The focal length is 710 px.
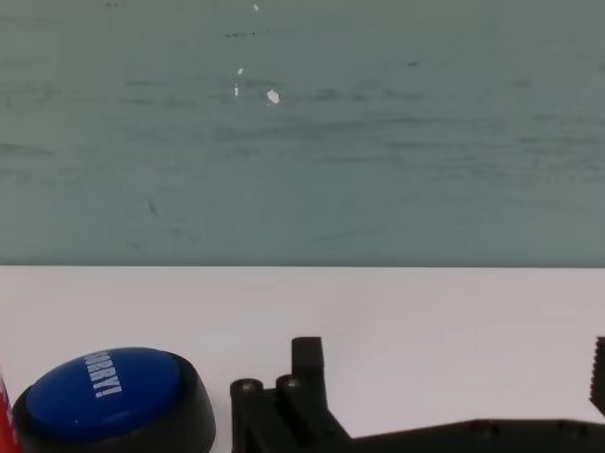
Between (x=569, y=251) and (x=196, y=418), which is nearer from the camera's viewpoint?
(x=196, y=418)

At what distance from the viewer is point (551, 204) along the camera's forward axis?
462 millimetres

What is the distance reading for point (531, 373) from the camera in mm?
347

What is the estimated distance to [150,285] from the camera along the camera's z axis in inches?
20.07

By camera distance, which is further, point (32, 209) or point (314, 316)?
point (32, 209)

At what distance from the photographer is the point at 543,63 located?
43.7 cm

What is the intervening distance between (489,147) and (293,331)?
0.570 ft

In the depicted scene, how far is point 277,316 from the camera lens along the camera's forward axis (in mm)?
437

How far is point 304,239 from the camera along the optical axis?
1.686 ft

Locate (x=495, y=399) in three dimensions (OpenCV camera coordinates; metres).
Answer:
(0.088, 0.080, 0.327)

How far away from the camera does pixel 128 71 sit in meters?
0.507

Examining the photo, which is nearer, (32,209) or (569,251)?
(569,251)

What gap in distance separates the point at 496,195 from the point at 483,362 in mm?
144

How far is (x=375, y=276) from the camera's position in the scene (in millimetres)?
487

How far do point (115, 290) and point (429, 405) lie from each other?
266 millimetres

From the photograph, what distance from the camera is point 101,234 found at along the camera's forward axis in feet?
1.825

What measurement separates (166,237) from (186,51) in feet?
0.462

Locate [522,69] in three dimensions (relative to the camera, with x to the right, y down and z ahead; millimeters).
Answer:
(133, -95, 441)

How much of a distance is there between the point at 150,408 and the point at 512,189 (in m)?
0.285

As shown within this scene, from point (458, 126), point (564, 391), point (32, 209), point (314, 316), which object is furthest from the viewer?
point (32, 209)

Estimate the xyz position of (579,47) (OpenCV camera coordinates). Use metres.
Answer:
(0.163, -0.105, 0.430)

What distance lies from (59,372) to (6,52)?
1.023ft

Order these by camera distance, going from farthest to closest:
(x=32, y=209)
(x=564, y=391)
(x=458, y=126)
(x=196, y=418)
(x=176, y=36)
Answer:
1. (x=32, y=209)
2. (x=176, y=36)
3. (x=458, y=126)
4. (x=564, y=391)
5. (x=196, y=418)
